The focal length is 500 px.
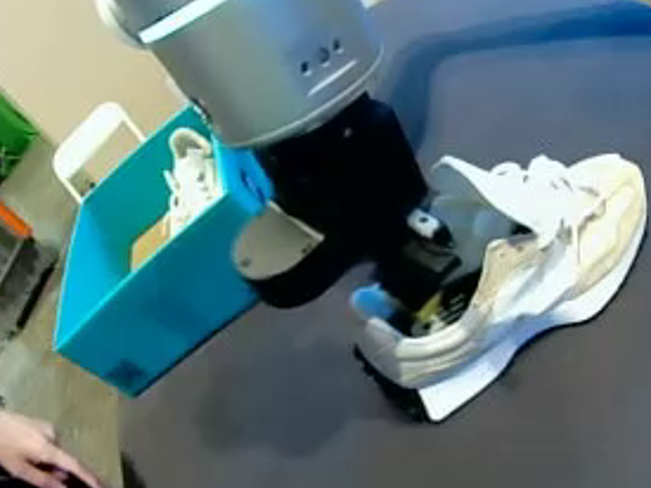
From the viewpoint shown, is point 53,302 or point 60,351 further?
point 53,302

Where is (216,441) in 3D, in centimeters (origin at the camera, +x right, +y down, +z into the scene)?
(-12.4, 20.7, 50.4)

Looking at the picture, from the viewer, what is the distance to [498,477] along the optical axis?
32.7 cm

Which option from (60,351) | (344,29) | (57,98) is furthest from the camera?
(57,98)

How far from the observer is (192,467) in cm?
50.0

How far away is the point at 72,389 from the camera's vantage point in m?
2.37

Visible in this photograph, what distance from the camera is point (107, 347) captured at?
1.875 ft

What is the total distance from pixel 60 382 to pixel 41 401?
21.8 cm

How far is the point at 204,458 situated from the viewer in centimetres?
50.0

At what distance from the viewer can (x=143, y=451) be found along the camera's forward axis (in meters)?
0.56

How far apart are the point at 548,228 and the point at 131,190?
2.423 ft

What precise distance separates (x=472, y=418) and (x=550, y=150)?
0.31 metres

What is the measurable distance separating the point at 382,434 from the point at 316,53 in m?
0.32

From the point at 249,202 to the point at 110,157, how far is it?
2.37m

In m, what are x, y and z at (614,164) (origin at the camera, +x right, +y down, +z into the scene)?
(0.239, -0.075, 0.370)

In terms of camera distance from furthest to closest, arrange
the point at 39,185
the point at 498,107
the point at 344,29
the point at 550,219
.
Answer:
1. the point at 39,185
2. the point at 498,107
3. the point at 550,219
4. the point at 344,29

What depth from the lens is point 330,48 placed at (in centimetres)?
20.4

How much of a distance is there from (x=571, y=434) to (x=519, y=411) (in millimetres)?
47

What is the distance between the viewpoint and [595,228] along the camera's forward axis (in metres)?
0.34

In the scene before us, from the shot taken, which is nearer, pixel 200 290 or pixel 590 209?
pixel 590 209

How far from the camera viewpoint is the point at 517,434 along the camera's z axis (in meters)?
0.34

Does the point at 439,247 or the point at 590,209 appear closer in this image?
the point at 439,247

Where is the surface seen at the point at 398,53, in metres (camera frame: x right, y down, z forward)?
(0.116, -0.339, 0.834)
